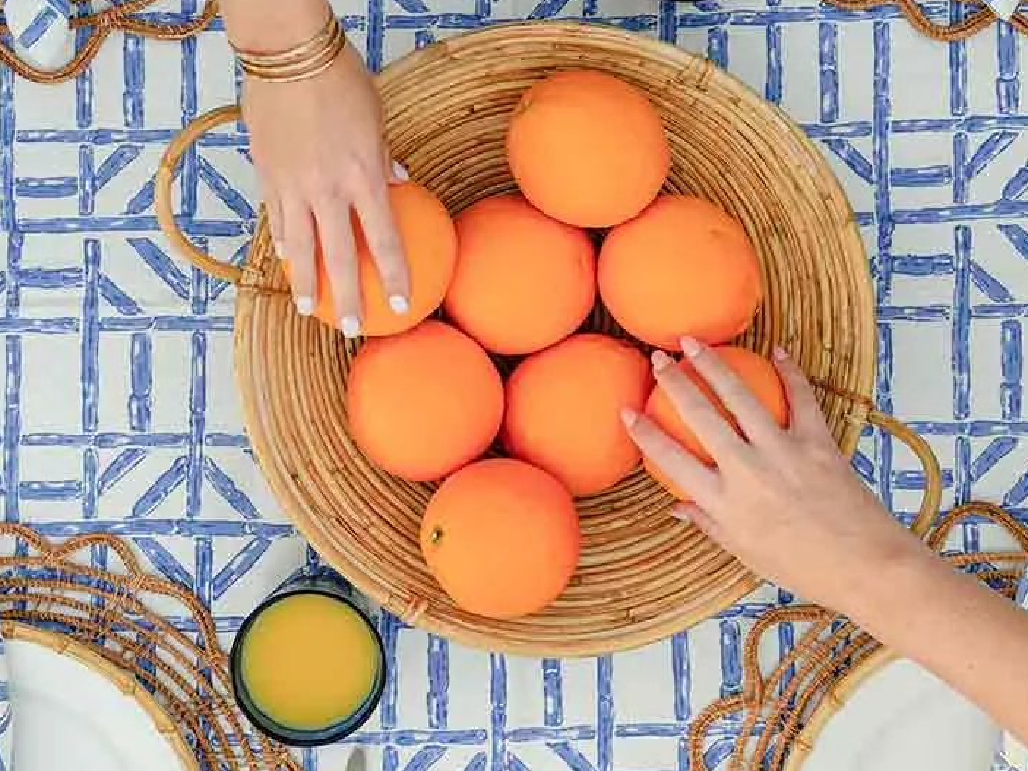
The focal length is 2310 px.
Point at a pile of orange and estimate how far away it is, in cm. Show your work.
Location: (540, 324)
Edge pixels: (439, 583), (645, 95)
Apparent size = sqrt((645 - 439)^2 + (583 - 95)^2) = 530 px
Real size: about 26.3 cm
Depth = focal length * real size / apparent size = 2310 * 26.3 / 530 = 114.6 cm
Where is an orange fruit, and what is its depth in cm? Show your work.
Location: (423, 401)
Edge pixels: (347, 414), (503, 386)
Apparent size = sqrt((503 - 347)^2 + (414 - 386)^2) = 158 px
Real size: about 7.9 cm
Depth = focal length * real size / apparent size = 2310 * 7.9 / 158 = 115.5 cm
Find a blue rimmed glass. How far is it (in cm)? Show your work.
Location: (379, 675)
Edge pixels: (294, 746), (332, 572)
Apparent size = sqrt((332 - 294)^2 + (746 - 572)^2) = 178 px
Real size: about 9.4 cm
Depth = focal length * real size / apparent size = 2310 * 9.4 / 178 = 122.0 cm
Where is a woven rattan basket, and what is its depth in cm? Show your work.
Location: (467, 170)
Edge pixels: (285, 509), (818, 152)
Apparent size = sqrt((818 - 285)^2 + (509 - 152)^2) = 642 px
Real size: about 33.7 cm
Depth = focal length * real size / apparent size = 2310 * 33.7 / 642 = 121.3 cm
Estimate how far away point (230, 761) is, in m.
1.290
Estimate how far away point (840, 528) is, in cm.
110.7
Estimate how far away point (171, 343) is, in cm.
130.6
